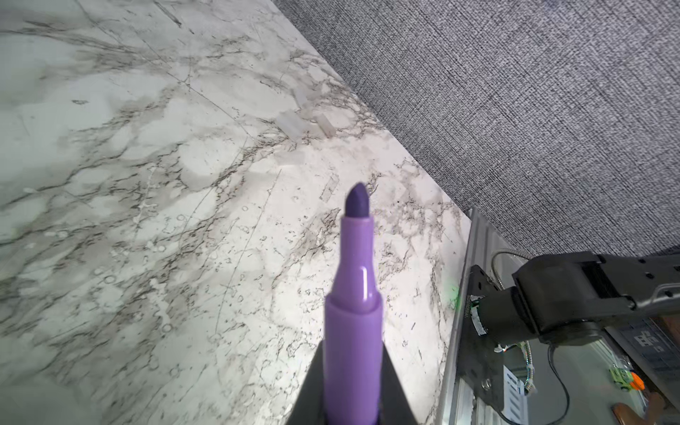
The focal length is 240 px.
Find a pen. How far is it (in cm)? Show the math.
Pixel: (355, 294)
Opposite edges: (324, 303), (382, 303)
Size in pixels = 382 − 324 = 58 px
True size ≈ 1.4 cm
Distance from the camera = focal length × true size / size in pixels = 240 × 1.4 / 58 = 5.8 cm
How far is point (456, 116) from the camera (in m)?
0.524
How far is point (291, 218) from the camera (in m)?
0.262
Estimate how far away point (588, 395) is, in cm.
42.1
